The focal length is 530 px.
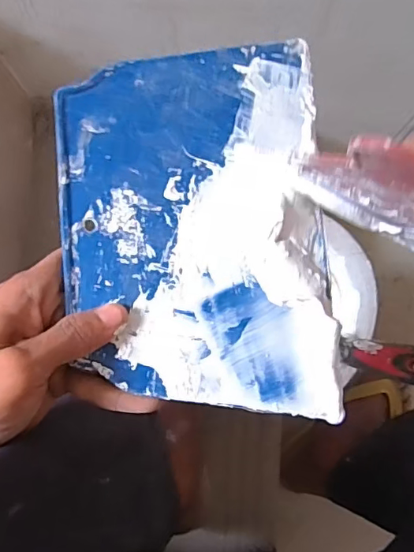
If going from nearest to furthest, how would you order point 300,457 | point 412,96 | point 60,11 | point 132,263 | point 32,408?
point 32,408, point 132,263, point 60,11, point 412,96, point 300,457

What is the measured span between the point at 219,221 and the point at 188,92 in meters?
0.074

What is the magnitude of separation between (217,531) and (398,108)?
0.462 m

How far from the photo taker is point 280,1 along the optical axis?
1.256 ft

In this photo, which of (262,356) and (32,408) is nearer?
(32,408)

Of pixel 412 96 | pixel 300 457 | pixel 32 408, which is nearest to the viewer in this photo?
pixel 32 408

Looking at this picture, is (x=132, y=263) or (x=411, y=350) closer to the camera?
(x=132, y=263)

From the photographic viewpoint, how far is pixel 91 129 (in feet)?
0.928

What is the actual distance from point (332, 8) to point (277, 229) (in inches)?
7.73

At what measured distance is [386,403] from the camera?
656 millimetres

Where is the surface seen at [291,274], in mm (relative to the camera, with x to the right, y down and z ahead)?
(46, -1, 288)

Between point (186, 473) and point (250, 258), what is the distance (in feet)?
0.796

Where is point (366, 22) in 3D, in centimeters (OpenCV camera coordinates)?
(12.1, -19.2, 41.1)

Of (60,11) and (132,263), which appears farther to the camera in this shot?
(60,11)

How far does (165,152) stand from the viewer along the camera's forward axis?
29.2 cm

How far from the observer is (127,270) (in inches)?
10.91

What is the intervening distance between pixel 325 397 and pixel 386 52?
31.3 cm

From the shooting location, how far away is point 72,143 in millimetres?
279

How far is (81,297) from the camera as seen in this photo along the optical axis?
27.1 centimetres

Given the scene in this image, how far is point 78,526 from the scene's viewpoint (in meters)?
0.249

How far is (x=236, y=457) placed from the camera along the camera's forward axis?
21.08 inches

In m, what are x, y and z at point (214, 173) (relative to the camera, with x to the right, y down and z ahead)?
(0.004, -0.057, 0.298)

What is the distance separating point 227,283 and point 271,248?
30 millimetres
